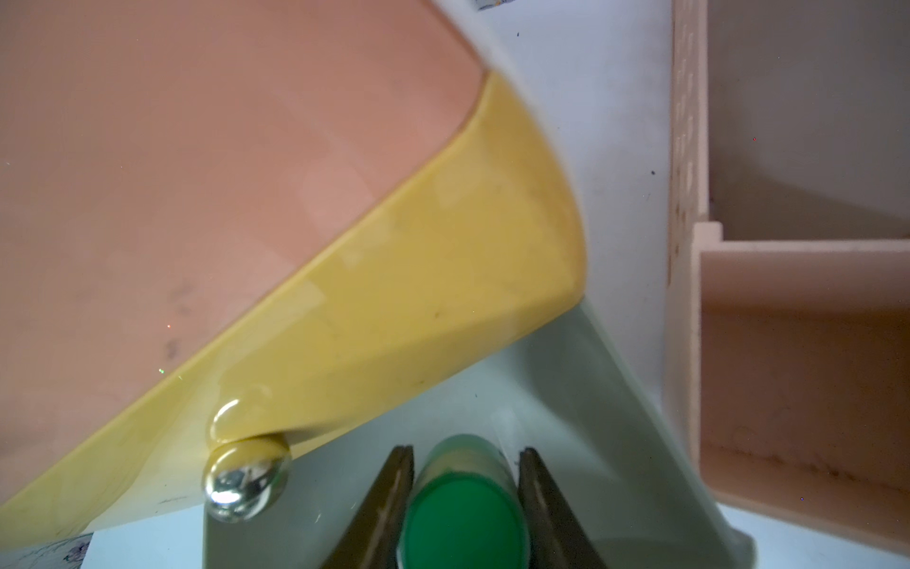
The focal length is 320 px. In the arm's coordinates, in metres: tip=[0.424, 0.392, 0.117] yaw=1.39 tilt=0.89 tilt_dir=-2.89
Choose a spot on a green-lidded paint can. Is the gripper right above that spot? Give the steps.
Green-lidded paint can: pixel (465, 518)
Going straight down, the gripper lands at: (459, 464)
Error right in the picture ≈ 0.012 m
Error up in the picture ≈ -0.006 m
Picture right, in the arm's axes = (cos(yaw), sin(yaw)) = (cos(1.39), sin(1.39)) = (0.180, 0.984)
Picture up, in the arm's axes = (-sin(yaw), cos(yaw)) = (-0.984, 0.180)
Move = error right × picture right + error up × picture up = 0.012 × (0.180, 0.984) + (-0.006) × (-0.984, 0.180) = (0.008, 0.011) m
Target = tip + move = (0.424, 0.392) + (0.008, 0.011) = (0.432, 0.403) m
Length of the move = √(0.008² + 0.011²) = 0.014 m
Lined up (within 0.02 m)? 0.014 < 0.02, so yes
